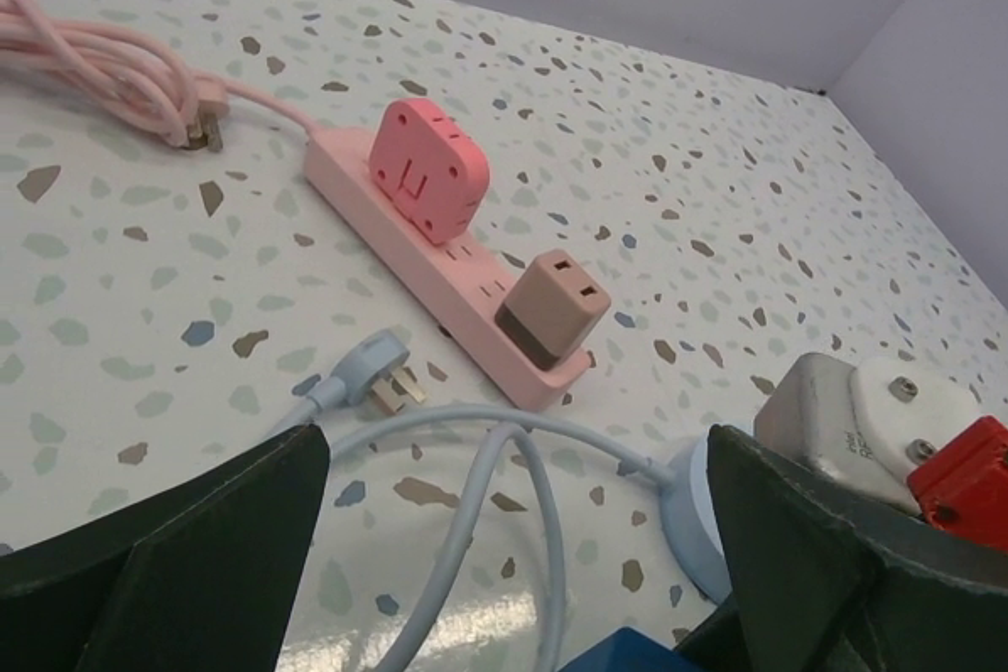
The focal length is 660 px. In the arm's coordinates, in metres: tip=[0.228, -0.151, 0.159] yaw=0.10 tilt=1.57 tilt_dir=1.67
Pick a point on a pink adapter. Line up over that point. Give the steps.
Pink adapter: at (407, 184)
Going straight down, the gripper lands at: (375, 637)
Error right in the picture: about -0.031 m (measured in the arm's xy plane; from this camera angle, the point appears right of the landing spot)
Error up in the picture: about 0.204 m
Picture right, in the arm's axes = (cos(yaw), sin(yaw)) = (cos(0.10), sin(0.10)) = (0.995, 0.100)
Picture up, in the arm's axes = (-sin(yaw), cos(yaw)) = (-0.100, 0.995)
Move = error right * picture right + error up * picture up = -0.031 * (0.995, 0.100) + 0.204 * (-0.100, 0.995) = (-0.051, 0.200) m
Target = tip + move = (0.228, -0.151) + (-0.051, 0.200) = (0.177, 0.049) m
Distance to move = sqrt((-0.051)^2 + 0.200^2) = 0.206 m
Lined up to begin with (within 0.02 m)? 0.206 >= 0.02, so no
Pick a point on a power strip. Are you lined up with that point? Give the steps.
Power strip: at (456, 277)
Going straight down, the gripper lands at: (375, 637)
Error right in the picture: about 0.006 m
Error up in the picture: about 0.169 m
Picture right, in the arm's axes = (cos(yaw), sin(yaw)) = (cos(0.10), sin(0.10)) = (0.995, 0.100)
Picture up, in the arm's axes = (-sin(yaw), cos(yaw)) = (-0.100, 0.995)
Move = error right * picture right + error up * picture up = 0.006 * (0.995, 0.100) + 0.169 * (-0.100, 0.995) = (-0.011, 0.169) m
Target = tip + move = (0.228, -0.151) + (-0.011, 0.169) = (0.217, 0.018) m
Distance to move = sqrt((-0.011)^2 + 0.169^2) = 0.169 m
Lined up (within 0.02 m)? 0.169 >= 0.02, so no
